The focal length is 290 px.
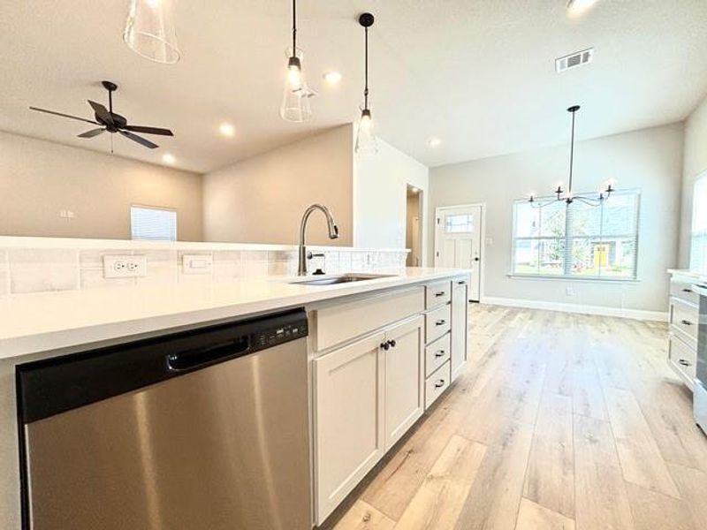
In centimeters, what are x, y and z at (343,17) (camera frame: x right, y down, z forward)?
(-8, -183, 217)

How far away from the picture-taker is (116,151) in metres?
5.36

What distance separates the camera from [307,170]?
4449mm

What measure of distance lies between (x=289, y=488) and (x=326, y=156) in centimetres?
401

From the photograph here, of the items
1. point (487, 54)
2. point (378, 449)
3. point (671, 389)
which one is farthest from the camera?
point (487, 54)

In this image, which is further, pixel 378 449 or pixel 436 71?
pixel 436 71

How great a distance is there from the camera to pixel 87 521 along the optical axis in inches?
20.6

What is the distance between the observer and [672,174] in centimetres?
409

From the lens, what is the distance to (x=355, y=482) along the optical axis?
3.84ft

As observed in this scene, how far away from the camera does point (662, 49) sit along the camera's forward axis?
2.51 m

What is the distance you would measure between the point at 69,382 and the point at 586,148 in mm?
6242

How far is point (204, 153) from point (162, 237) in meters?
2.24

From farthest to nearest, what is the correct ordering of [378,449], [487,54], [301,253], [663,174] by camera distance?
[663,174] > [487,54] > [301,253] > [378,449]

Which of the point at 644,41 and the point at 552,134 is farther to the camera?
the point at 552,134

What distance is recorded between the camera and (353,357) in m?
1.13

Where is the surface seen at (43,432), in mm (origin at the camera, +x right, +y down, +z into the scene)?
(-499, 270, 474)

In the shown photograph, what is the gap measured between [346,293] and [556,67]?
10.6ft

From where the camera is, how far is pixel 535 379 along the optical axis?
2350 millimetres

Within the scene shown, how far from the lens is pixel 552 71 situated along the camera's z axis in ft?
9.30

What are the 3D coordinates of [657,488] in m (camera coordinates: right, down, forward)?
(1.32, 0.97, 1.27)

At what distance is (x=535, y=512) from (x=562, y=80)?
3.66 metres

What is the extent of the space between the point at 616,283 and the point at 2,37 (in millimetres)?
7543

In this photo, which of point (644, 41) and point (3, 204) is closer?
point (644, 41)
